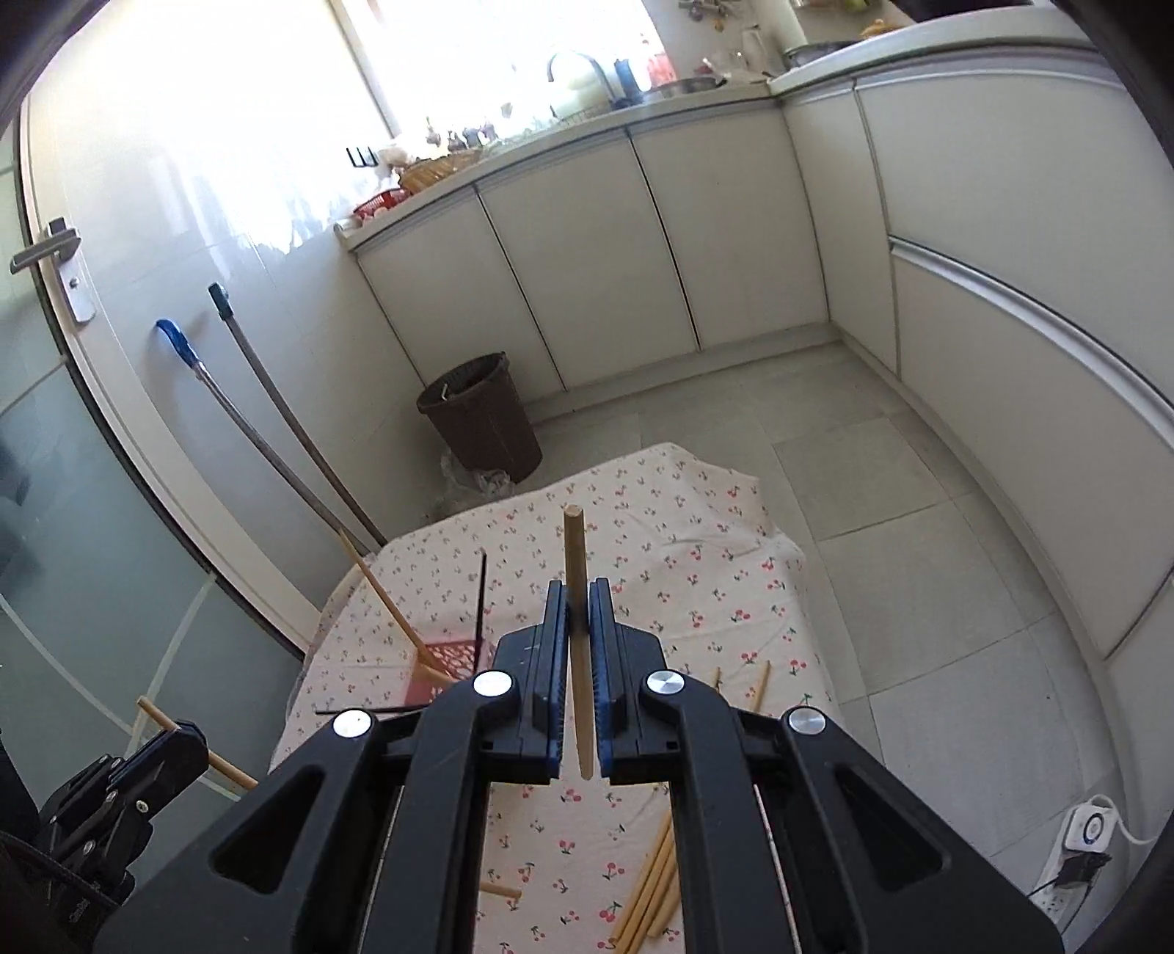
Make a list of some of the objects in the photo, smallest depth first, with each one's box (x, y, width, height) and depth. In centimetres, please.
1. wicker basket: [399, 150, 81, 44]; 98.9 cm
2. brown trash bin: [417, 352, 125, 131]; 102.1 cm
3. clear plastic bag: [430, 448, 87, 74]; 113.2 cm

